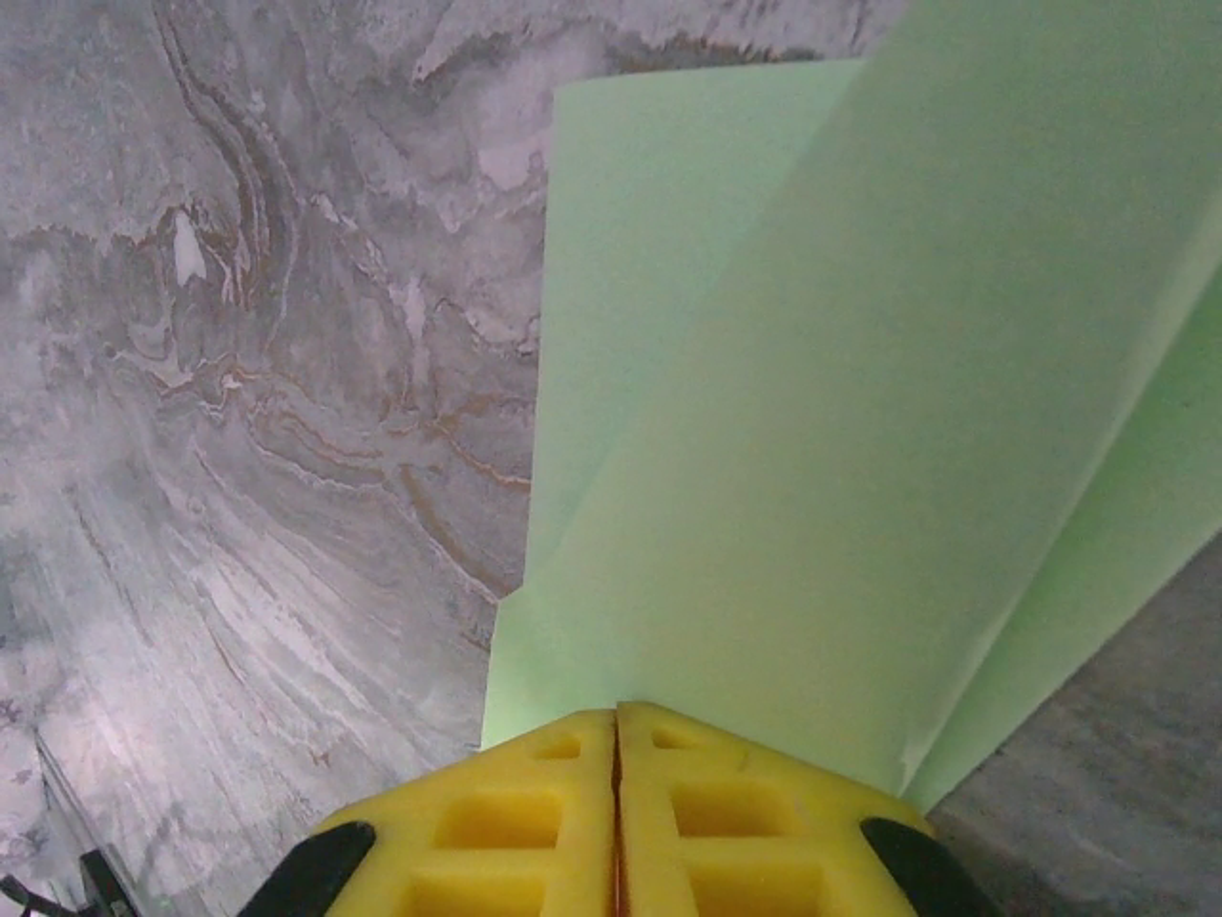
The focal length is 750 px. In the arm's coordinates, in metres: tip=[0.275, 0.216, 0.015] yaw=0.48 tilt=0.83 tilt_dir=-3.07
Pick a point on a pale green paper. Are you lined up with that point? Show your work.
Pale green paper: at (795, 558)
Where the gripper would land, going straight down: (634, 735)
Gap right in the image ≈ 0.023 m
Gap up in the image ≈ 0.027 m
Image right, in the arm's axes = (cos(yaw), sin(yaw)) = (cos(0.48), sin(0.48)) = (0.887, 0.462)
Image up, in the arm's axes = (-sin(yaw), cos(yaw)) = (-0.462, 0.887)
Move = gap right · image right + gap up · image up = 0.023 · (0.887, 0.462) + 0.027 · (-0.462, 0.887) = (0.008, 0.035) m
New position = tip + move = (0.275, 0.216) + (0.008, 0.035) = (0.283, 0.251) m
Distance to move = √(0.008² + 0.035²) = 0.036 m
Lined up (within 0.02 m)? 0.036 ≥ 0.02, so no
